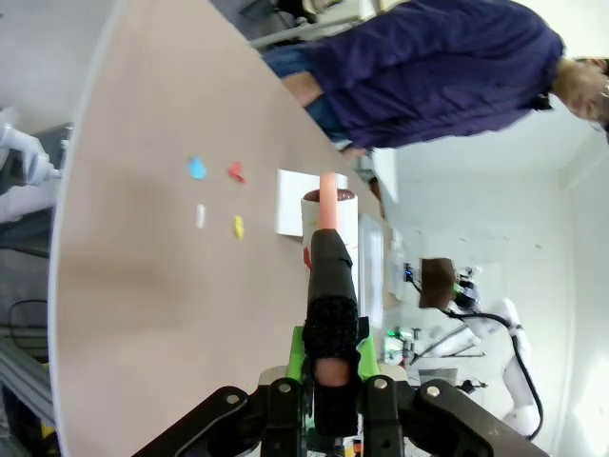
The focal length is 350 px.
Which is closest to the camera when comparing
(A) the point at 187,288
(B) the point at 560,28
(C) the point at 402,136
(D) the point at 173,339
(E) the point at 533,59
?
(D) the point at 173,339

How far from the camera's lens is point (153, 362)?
28.2 centimetres

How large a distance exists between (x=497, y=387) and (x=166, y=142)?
3.994 m

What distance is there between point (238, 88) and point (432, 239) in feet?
12.187

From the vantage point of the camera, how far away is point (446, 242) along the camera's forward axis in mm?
3713

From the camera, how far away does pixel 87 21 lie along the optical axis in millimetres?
958

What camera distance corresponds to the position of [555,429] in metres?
2.705

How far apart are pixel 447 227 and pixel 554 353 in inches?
76.64

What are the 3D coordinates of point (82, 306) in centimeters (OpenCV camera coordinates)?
(-16.8, 5.5, 22.1)

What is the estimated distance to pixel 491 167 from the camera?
341.7 centimetres

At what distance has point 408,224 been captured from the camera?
155.86 inches

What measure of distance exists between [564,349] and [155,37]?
4.230 meters

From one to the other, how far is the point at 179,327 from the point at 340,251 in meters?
0.232

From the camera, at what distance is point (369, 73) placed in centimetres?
73.2

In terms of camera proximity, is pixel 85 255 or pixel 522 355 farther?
pixel 522 355

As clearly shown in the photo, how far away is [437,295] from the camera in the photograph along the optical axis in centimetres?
97.5

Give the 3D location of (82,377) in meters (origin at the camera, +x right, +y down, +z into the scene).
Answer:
(-0.170, 0.110, 0.211)

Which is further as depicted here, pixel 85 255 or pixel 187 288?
pixel 187 288

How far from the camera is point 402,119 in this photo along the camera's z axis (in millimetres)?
818

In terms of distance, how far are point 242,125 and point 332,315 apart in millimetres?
381

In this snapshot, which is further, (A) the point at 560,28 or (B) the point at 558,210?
(B) the point at 558,210

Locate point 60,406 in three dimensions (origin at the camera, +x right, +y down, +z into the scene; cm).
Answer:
(-18.0, 12.7, 18.6)

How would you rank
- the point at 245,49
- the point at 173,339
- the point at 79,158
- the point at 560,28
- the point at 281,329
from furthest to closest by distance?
1. the point at 560,28
2. the point at 281,329
3. the point at 245,49
4. the point at 173,339
5. the point at 79,158
